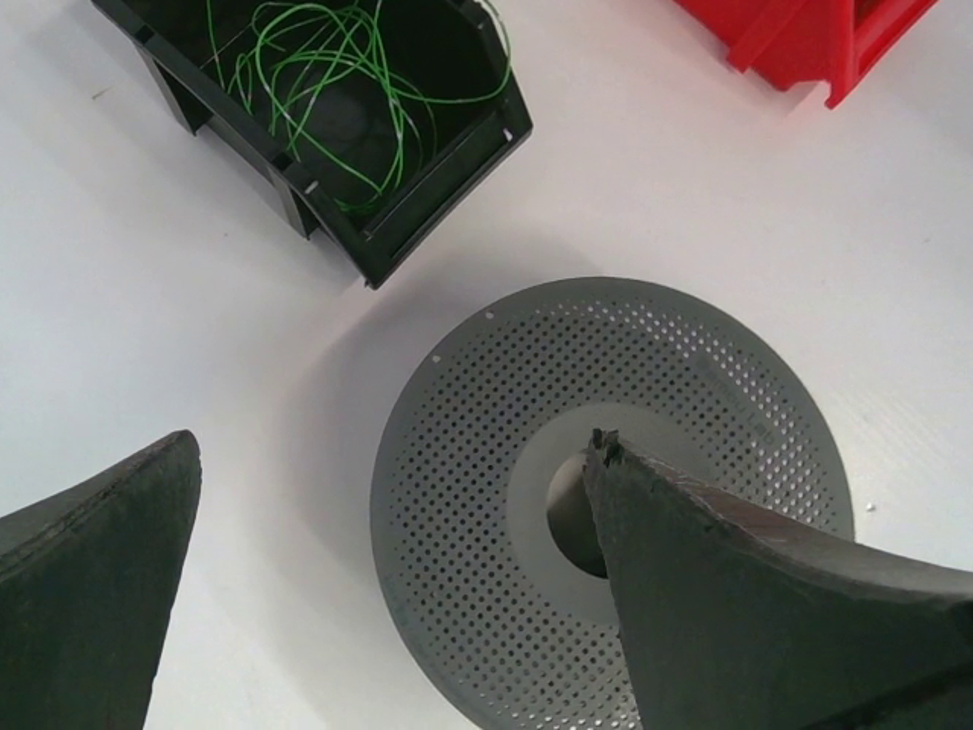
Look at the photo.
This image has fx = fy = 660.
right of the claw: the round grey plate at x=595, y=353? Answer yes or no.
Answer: Yes.
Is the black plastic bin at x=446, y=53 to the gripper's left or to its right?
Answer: Right.
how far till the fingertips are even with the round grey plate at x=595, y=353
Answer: Roughly 10 centimeters.
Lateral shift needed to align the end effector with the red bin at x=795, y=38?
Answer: 21 centimeters to the right.
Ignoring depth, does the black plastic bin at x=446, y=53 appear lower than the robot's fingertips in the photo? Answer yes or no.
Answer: No.
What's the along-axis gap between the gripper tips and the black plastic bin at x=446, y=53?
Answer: Roughly 24 centimeters.
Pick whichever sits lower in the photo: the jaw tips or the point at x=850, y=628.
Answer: The point at x=850, y=628.
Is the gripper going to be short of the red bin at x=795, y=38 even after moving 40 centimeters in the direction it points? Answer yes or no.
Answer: No.
